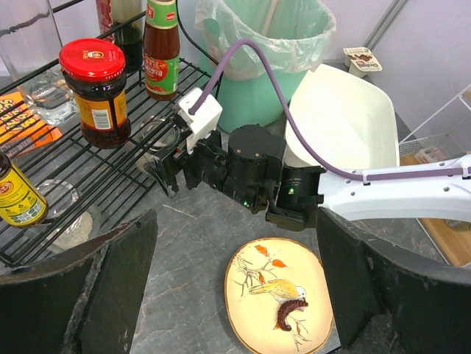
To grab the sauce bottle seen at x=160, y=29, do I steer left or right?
Left.
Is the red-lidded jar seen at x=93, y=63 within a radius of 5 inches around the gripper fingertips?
No.
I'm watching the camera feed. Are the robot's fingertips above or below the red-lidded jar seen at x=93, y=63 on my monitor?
Below.
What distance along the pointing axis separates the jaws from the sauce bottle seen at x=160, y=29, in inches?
~12.5 inches.
